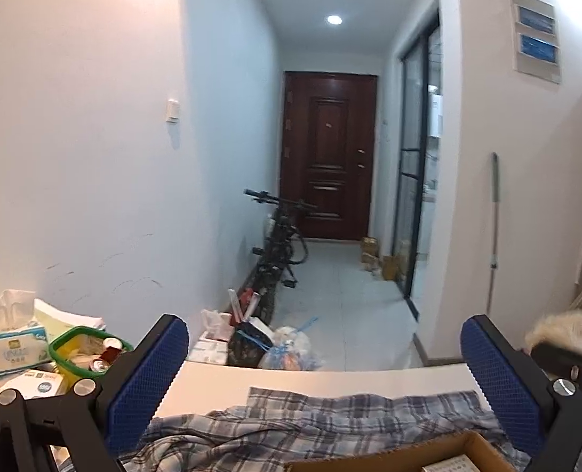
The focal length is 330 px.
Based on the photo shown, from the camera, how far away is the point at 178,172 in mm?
1369

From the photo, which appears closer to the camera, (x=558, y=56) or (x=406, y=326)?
(x=558, y=56)

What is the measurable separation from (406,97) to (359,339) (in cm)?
219.0

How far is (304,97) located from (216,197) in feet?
8.54

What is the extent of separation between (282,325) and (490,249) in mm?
1398

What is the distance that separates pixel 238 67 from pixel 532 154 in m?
1.90

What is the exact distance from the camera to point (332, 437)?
389mm

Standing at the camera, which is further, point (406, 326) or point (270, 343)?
point (406, 326)

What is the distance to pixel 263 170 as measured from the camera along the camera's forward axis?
3.23 meters

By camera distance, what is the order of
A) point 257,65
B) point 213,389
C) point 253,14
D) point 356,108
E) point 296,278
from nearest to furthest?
point 213,389, point 253,14, point 257,65, point 296,278, point 356,108

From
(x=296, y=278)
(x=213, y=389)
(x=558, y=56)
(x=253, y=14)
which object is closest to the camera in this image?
(x=213, y=389)

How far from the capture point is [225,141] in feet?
6.50

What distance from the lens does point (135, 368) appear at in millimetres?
80

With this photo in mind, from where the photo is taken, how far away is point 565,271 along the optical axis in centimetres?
140.3

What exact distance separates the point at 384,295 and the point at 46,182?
256.0 cm

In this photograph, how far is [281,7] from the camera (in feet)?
8.00

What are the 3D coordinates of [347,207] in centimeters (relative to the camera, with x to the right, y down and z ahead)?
(72.9, -36.8, 419.0)

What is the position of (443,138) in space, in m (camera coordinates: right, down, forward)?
(0.802, -0.520, 1.556)

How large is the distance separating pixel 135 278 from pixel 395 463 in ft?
3.41

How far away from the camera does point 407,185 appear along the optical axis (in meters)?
2.71

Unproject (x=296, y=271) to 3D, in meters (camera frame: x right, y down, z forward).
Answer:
(0.055, 0.352, 3.198)

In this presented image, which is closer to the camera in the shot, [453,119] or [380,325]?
[453,119]

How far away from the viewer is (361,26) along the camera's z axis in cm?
274.0
